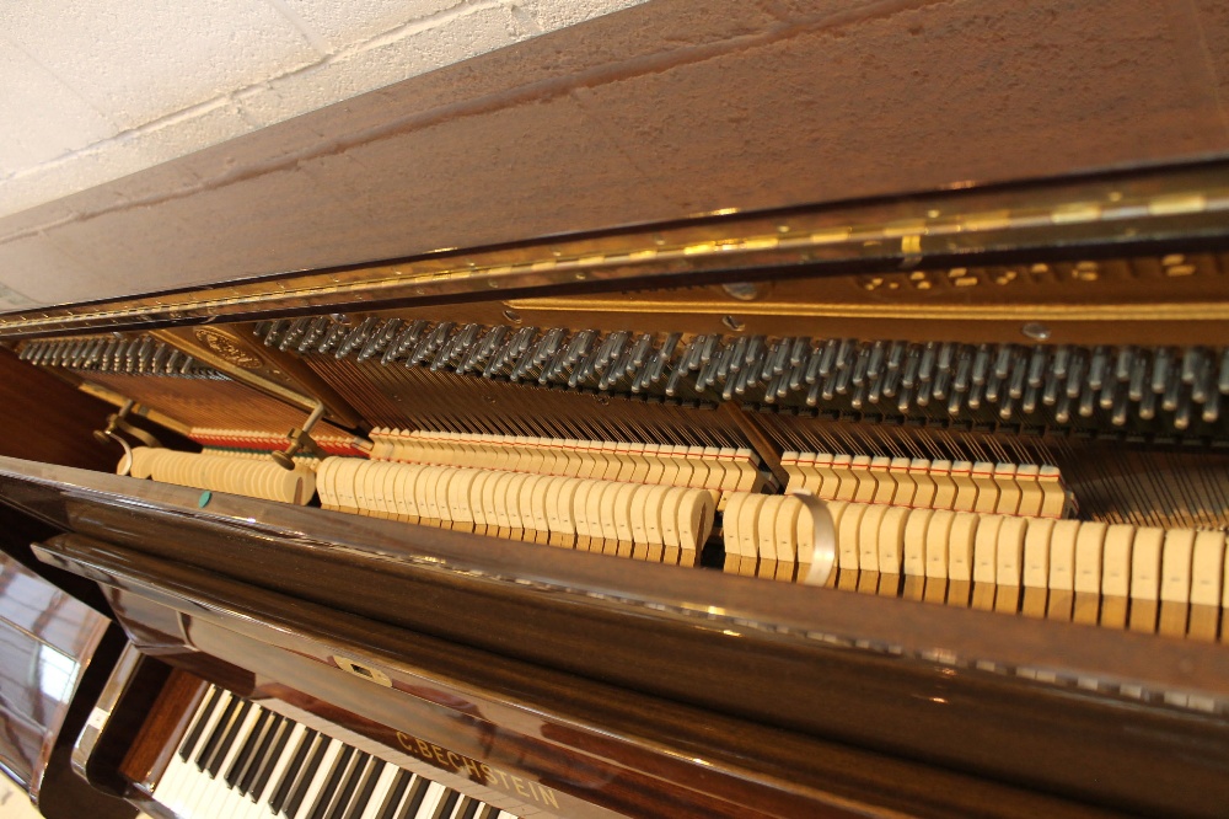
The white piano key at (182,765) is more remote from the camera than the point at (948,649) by 20.8 inches.
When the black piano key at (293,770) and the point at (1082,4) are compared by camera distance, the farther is the black piano key at (293,770).
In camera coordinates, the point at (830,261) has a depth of 30.2 inches.
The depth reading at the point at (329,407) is 48.9 inches.
